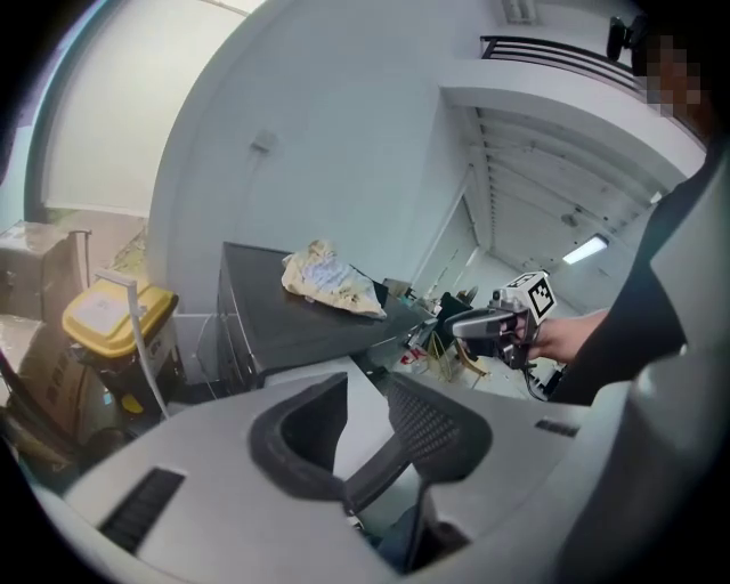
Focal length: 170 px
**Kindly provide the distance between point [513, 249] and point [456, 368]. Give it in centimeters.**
~377.8 cm

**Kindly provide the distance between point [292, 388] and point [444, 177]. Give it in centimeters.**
~204.1 cm

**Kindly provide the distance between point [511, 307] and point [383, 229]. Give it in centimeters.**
~122.1 cm

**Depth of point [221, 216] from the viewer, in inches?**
~22.6 in

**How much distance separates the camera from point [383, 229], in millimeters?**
~1333 mm

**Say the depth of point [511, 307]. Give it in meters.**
~0.233 m

